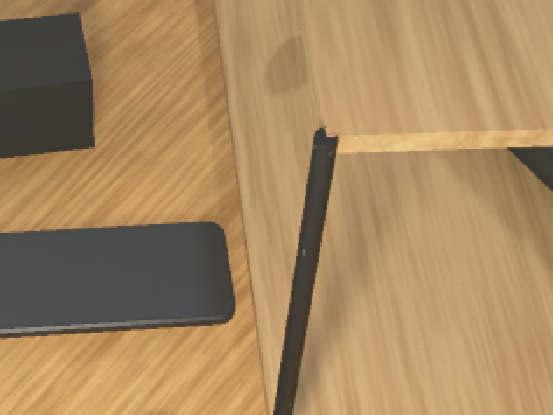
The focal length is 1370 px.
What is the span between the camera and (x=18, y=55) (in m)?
0.802

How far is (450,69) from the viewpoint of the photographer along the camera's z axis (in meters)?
0.545

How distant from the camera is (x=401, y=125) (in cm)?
52.3

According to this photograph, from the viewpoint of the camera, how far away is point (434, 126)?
1.720 ft

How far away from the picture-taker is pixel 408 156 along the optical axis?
0.842 m

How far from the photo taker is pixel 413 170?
0.835 m

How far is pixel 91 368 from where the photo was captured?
73.9 cm

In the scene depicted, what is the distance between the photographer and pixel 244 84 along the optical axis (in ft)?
2.853

